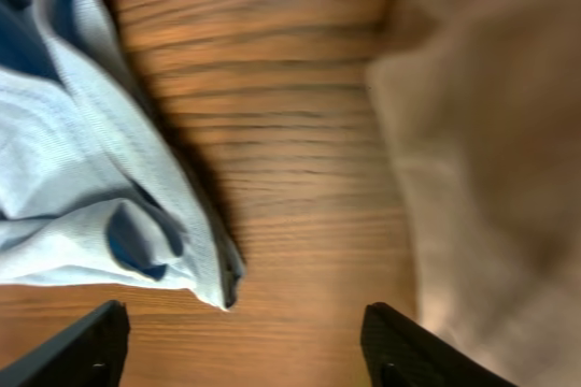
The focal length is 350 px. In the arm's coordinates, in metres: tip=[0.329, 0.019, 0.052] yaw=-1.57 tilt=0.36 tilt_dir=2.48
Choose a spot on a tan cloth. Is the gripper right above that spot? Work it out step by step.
Tan cloth: at (482, 96)
Where the gripper would land: (279, 182)
Gap right in the picture ~ 0.051 m
Gap up in the picture ~ 0.049 m
Picture right, in the arm's axes = (cos(yaw), sin(yaw)) = (cos(-1.57), sin(-1.57)) = (0.001, -1.000)
Picture up, in the arm's axes = (-sin(yaw), cos(yaw)) = (1.000, 0.001)
Move = gap right * picture right + gap up * picture up = 0.051 * (0.001, -1.000) + 0.049 * (1.000, 0.001) = (0.049, -0.051) m
New position = tip + move = (0.329, 0.019) + (0.049, -0.051) = (0.378, -0.032) m
Length of the move = sqrt(0.049**2 + (-0.051)**2) = 0.071 m
Lined up (within 0.02 m)? 0.071 >= 0.02, so no
